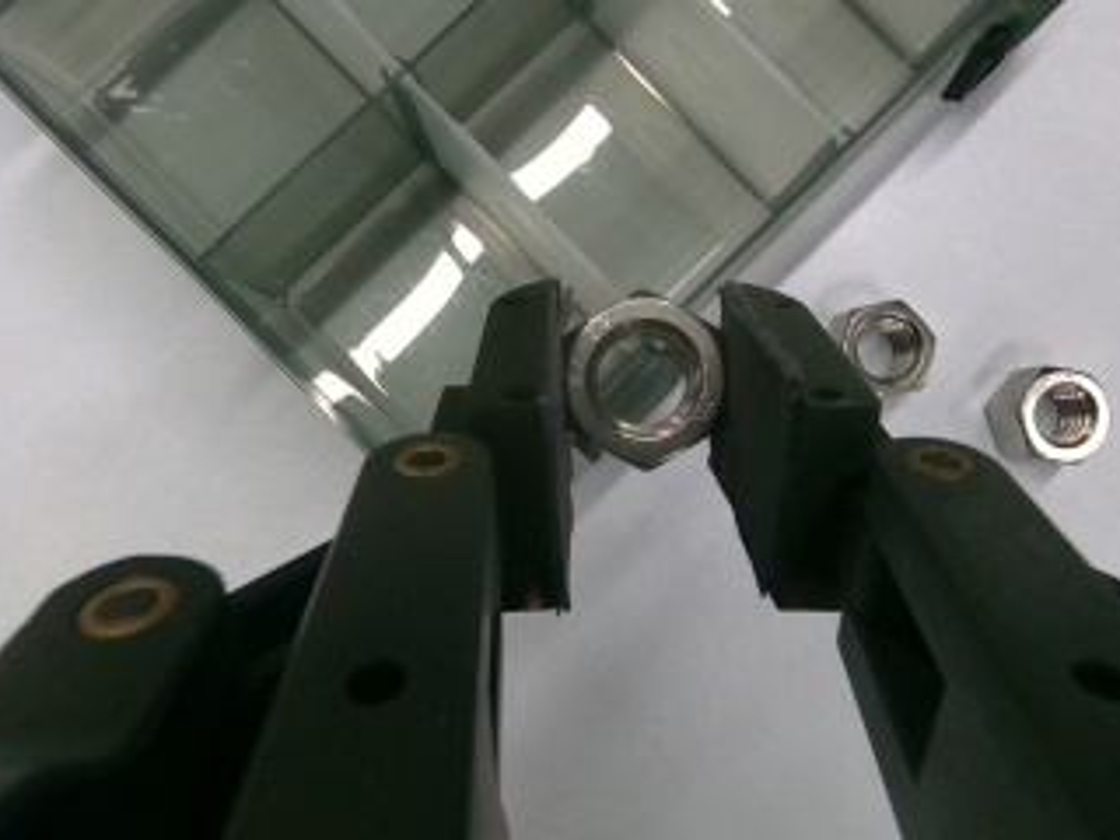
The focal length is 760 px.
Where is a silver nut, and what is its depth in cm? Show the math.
Location: (1055, 393)
Edge pixels: (1048, 369), (1048, 460)
Size in the image = 460 - 369 = 91 px
Actual size: about 2.0 cm
Distance = focal length * actual size / size in the image = 760 * 2.0 / 91 = 16.7 cm
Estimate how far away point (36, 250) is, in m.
0.166
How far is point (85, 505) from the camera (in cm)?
16.5
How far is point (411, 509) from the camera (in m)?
0.069
